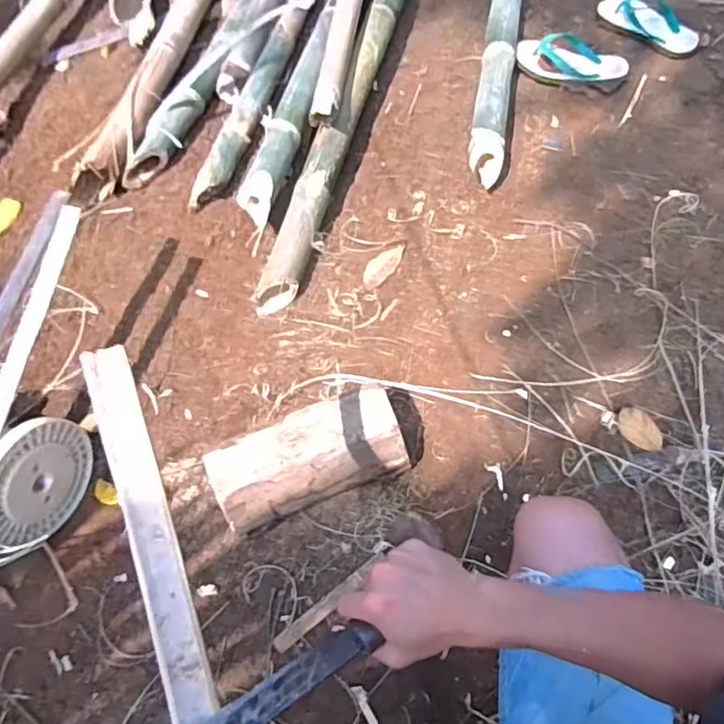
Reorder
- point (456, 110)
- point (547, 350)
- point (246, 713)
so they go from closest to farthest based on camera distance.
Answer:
1. point (246, 713)
2. point (547, 350)
3. point (456, 110)

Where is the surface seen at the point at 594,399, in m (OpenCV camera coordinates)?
(0.396, 0.064, 0.959)

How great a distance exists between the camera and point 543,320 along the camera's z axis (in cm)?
103.7

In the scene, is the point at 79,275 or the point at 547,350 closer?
the point at 547,350

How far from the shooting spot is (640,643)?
38.2 cm

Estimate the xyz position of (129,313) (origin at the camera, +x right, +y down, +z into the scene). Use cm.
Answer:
(-41.9, -8.2, 116.4)

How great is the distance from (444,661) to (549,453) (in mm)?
363

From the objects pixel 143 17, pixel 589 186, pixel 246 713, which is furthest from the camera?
pixel 143 17

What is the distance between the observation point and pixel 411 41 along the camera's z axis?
143.2 centimetres

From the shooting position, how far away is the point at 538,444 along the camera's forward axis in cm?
93.5

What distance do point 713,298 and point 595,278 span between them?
0.710 ft

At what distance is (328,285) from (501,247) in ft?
1.11

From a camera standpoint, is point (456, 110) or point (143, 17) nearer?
point (456, 110)

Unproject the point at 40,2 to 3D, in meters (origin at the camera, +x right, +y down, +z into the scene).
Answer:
(-0.662, -0.746, 1.435)

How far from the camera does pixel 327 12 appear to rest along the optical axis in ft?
4.31

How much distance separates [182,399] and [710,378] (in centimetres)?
90.9

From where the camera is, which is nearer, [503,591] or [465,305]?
[503,591]

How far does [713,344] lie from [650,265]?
188 mm

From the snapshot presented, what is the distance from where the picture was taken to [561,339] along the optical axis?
101.6 centimetres

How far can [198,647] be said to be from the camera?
1.481 ft

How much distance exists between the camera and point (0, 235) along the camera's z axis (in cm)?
128.7

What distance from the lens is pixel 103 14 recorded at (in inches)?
58.79

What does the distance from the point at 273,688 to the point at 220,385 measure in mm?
690
